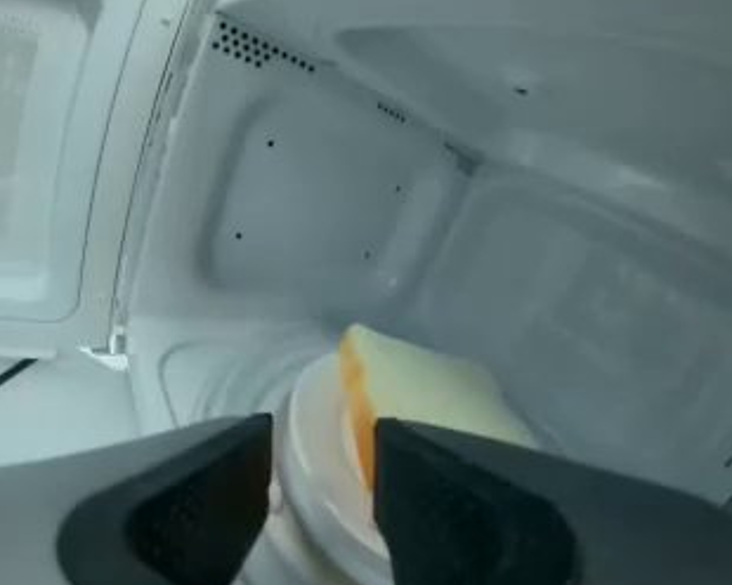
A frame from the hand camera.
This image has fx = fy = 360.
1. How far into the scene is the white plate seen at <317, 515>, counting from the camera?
~13.4 cm
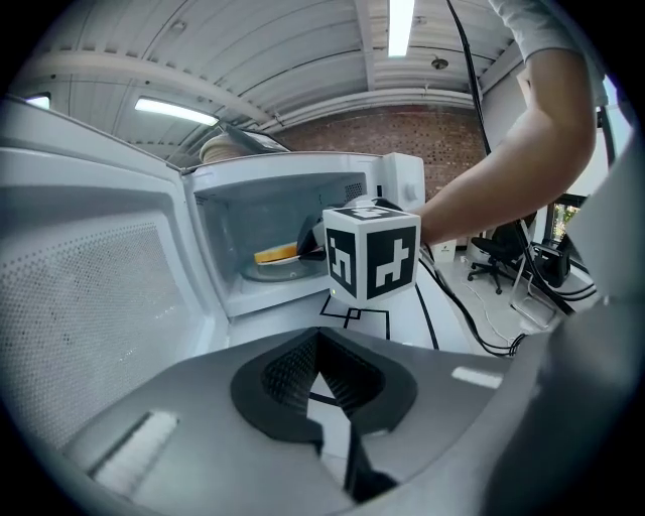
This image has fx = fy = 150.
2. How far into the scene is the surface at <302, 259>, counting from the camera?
~26.3 cm
